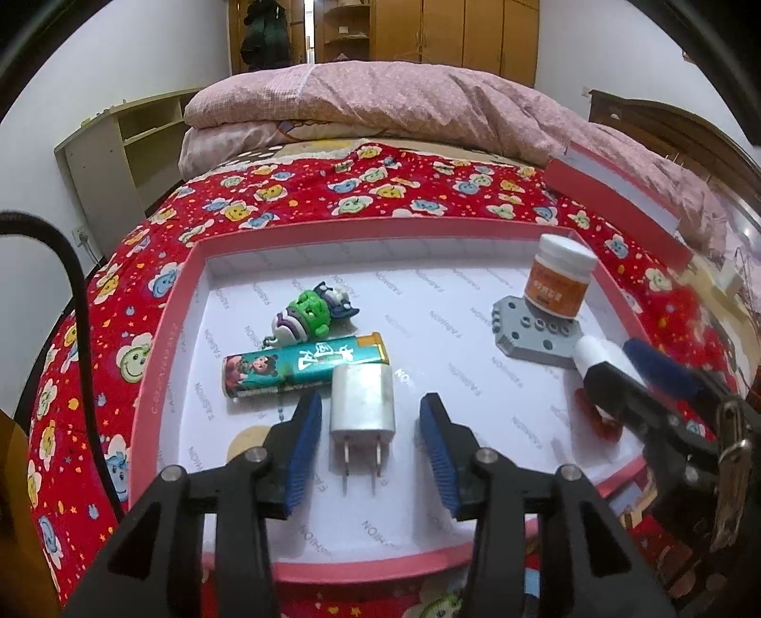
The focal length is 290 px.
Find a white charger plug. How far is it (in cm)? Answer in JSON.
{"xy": [363, 421], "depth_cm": 10.3}
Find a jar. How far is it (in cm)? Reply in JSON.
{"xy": [564, 265], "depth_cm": 13.6}
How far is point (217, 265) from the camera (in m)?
0.170
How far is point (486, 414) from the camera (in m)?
0.129
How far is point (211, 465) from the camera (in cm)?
11.0
